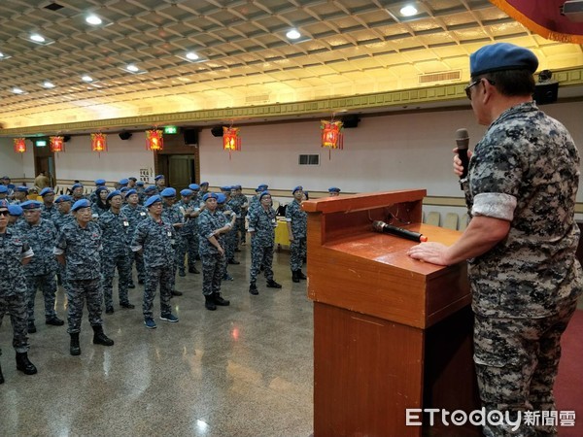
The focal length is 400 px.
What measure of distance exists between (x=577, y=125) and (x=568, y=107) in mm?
395

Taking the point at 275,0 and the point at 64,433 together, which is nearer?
the point at 64,433

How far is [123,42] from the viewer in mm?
7547

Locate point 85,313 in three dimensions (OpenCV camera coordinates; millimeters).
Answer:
(-2772, 1272, 5305)

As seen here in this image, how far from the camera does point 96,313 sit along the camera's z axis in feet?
13.9

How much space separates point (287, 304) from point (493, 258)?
4.68 meters

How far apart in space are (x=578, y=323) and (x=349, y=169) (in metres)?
7.04

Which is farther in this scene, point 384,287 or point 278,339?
point 278,339

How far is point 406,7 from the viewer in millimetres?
5516

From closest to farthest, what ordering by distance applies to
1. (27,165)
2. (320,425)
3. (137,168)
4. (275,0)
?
1. (320,425)
2. (275,0)
3. (137,168)
4. (27,165)

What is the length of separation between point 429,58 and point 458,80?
0.70 metres

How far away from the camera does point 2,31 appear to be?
23.5 feet

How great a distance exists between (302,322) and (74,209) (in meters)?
2.88

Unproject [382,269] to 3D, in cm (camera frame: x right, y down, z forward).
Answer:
(30, 17, 129)

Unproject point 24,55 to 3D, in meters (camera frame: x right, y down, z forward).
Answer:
(-5.86, -3.57, 8.68)

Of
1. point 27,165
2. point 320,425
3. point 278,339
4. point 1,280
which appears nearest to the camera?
point 320,425

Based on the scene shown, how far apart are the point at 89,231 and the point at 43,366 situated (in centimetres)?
136

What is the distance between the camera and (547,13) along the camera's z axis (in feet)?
10.2

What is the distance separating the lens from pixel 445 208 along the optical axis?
9047 millimetres

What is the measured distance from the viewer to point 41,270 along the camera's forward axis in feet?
15.5

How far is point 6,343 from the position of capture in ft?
14.2

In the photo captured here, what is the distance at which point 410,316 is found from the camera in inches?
49.2

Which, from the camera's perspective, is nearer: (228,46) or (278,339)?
(278,339)
